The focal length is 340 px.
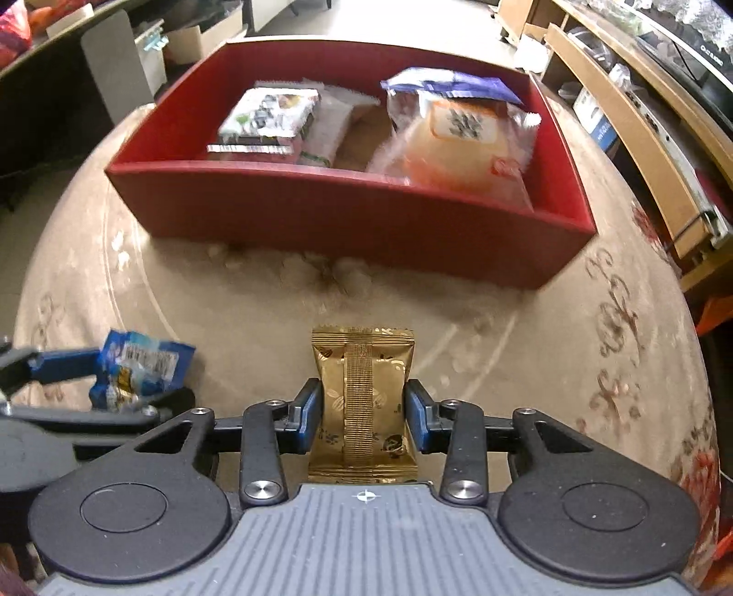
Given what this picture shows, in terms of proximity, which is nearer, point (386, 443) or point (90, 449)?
point (90, 449)

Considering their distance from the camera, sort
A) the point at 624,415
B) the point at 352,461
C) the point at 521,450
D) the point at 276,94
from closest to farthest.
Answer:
the point at 521,450 → the point at 352,461 → the point at 624,415 → the point at 276,94

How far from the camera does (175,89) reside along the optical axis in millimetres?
185

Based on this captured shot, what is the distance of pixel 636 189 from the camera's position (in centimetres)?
50.2

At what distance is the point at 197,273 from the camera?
20.0cm

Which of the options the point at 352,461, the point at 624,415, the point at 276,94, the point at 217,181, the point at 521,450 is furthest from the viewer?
the point at 276,94

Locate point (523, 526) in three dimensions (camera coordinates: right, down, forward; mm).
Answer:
(26, 36, 44)

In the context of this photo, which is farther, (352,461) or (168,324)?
(168,324)

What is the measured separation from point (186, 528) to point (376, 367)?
0.105 m

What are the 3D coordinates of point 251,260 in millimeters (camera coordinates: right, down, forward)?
(-73, -30, 206)

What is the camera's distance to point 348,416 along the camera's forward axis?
0.133 metres

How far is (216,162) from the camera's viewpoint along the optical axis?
19.1 centimetres

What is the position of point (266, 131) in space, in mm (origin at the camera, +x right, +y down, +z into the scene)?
(-63, -111, 188)

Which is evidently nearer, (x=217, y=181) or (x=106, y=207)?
(x=217, y=181)

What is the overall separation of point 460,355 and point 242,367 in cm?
12.3

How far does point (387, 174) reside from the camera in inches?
6.50

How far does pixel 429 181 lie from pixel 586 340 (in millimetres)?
150

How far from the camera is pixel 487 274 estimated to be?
199mm

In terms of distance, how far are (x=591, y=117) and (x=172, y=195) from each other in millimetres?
806

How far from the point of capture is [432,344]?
7.54 inches

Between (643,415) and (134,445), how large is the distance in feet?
0.922

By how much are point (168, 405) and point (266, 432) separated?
8.7cm

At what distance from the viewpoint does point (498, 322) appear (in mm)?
199
